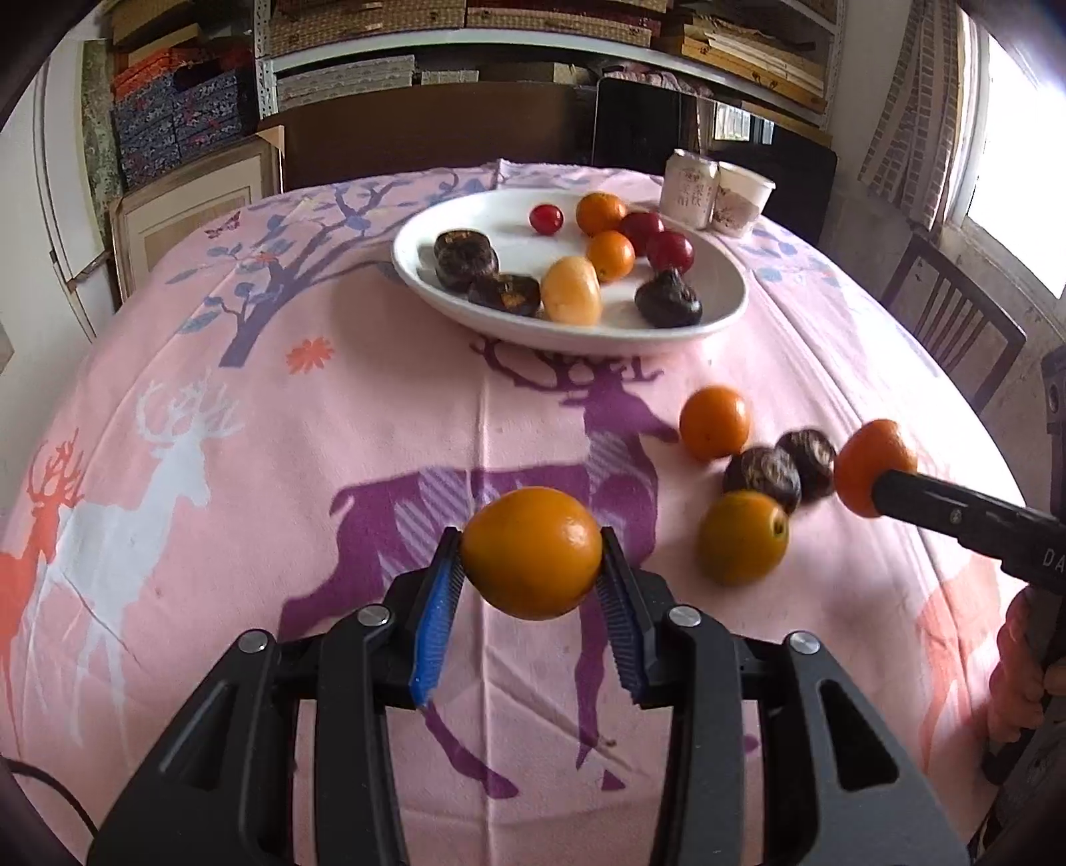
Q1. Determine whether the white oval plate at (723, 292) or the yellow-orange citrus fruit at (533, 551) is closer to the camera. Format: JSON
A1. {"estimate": "yellow-orange citrus fruit"}

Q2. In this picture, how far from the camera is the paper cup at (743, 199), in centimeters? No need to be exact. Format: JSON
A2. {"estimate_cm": 36}

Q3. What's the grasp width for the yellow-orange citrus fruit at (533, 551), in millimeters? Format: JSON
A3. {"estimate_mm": 36}

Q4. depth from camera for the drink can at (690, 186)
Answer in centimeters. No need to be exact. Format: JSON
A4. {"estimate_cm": 37}

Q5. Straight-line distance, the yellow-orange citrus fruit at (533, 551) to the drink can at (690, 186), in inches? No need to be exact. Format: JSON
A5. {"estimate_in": 18}

